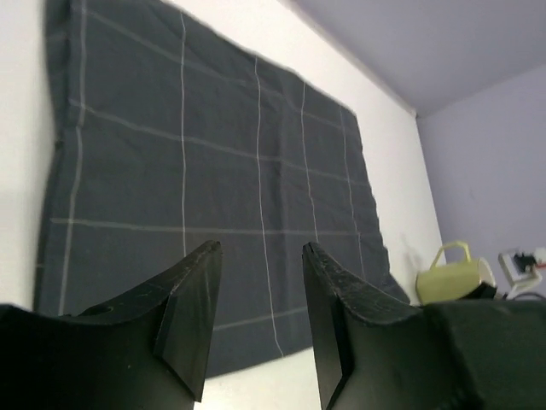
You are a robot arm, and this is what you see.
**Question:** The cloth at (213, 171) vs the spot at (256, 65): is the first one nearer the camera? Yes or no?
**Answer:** yes

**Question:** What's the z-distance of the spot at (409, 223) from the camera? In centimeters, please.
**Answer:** 66.5 cm

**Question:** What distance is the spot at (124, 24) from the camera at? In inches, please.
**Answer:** 12.0 in

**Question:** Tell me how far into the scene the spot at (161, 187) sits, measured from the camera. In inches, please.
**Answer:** 11.5 in

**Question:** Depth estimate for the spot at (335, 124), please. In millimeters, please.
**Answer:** 557 mm

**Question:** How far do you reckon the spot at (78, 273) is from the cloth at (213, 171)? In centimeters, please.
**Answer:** 15.8 cm

